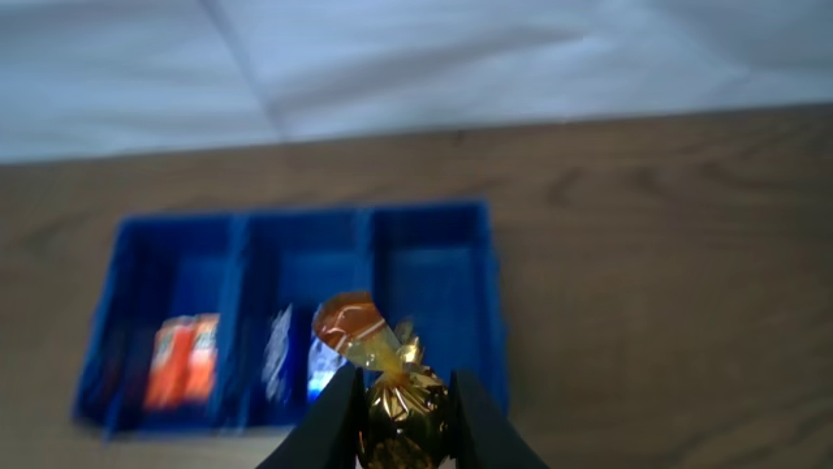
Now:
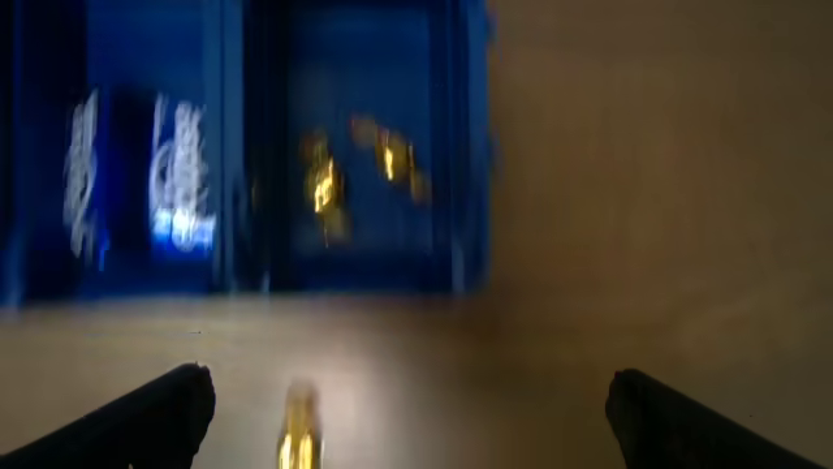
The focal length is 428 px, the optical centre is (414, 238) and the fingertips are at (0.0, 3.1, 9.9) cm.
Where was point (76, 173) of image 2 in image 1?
[274, 352]
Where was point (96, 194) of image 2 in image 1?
[285, 363]
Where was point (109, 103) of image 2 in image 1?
[296, 311]
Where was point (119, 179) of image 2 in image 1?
[295, 354]
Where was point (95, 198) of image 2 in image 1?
[284, 365]
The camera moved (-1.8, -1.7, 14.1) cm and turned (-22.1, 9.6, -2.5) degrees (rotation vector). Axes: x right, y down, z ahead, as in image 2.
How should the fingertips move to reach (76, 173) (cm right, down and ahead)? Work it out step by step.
Same point in image 1: (274, 352)
Lens distortion: small
With the camera's turn undone = (274, 352) rotated by (22.1, -9.6, 2.5) degrees = (192, 178)
Shift in x = 192 − 76 = 116 px
Pixels from centre = 192 − 414 = -222 px
Depth = (focal length × move right − pixels from centre × move ahead) / shift = (428 × (-1.8) − (-222) × 14.1) / 116 = (-770.4 − (-3130.2)) / 116 = 2359.8 / 116 = 20.3 cm
Right of the camera ≈ -16.2 cm
Down from the camera ≈ -3.1 cm
From the fingertips = (right, down, depth) − fingertips = (-16.2, -3.1, 20.3) − (0.0, 3.1, 9.9) = (-16.2, -6.2, 10.4) cm
Would closing now pinch that exact spot? no
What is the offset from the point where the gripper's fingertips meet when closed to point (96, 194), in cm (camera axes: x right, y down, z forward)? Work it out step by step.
Same point in image 1: (285, 363)
Lens distortion: small
With the camera's turn undone = (285, 363) rotated by (22.1, -9.6, 2.5) degrees = (205, 189)
Shift in x = 205 − 96 = 109 px
Pixels from centre = 205 − 414 = -209 px
Depth = (focal length × move right − pixels from centre × move ahead) / shift = (428 × (-1.8) − (-209) × 14.1) / 109 = (-770.4 − (-2946.9)) / 109 = 2176.5 / 109 = 20.0 cm
Right of the camera = (x − centre x) × depth / focal length = (96 − 414) × 20.0 / 428 = -14.9 cm
Down from the camera = (y − centre y) × depth / focal length = (194 − 238) × 20.0 / 428 = -2.1 cm
From the fingertips = (right, down, depth) − fingertips = (-14.9, -2.1, 20.0) − (0.0, 3.1, 9.9) = (-14.9, -5.2, 10.1) cm
Would closing now pinch that exact spot? no
